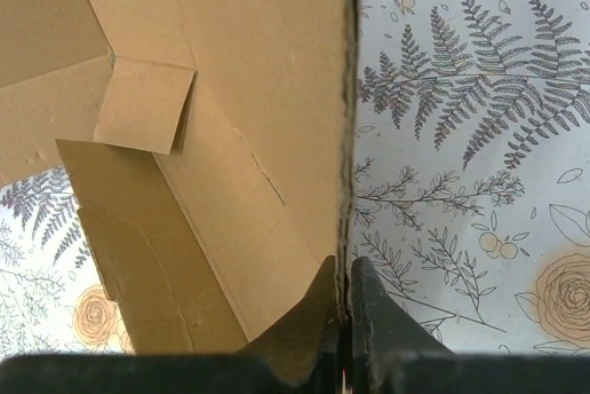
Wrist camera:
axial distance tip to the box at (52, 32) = 17 cm
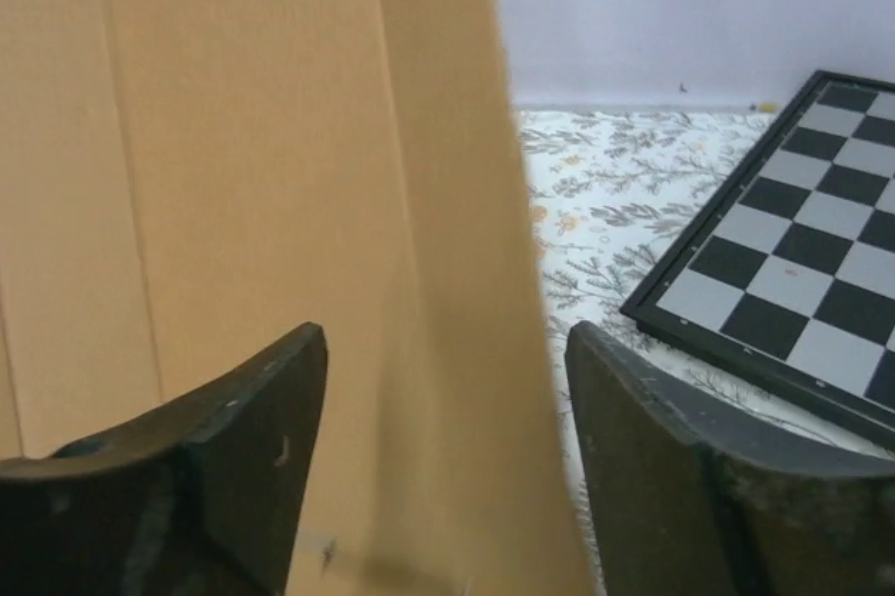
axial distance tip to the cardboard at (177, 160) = 8 cm
